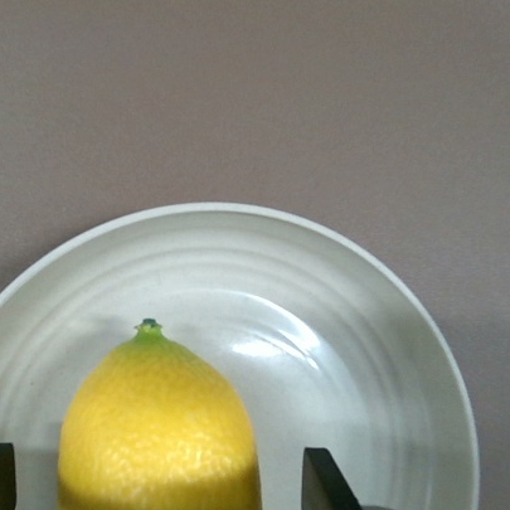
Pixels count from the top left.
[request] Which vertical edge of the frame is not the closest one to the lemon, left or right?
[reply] right
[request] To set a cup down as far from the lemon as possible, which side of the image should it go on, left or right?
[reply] right
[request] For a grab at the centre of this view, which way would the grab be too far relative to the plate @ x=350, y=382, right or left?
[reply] left
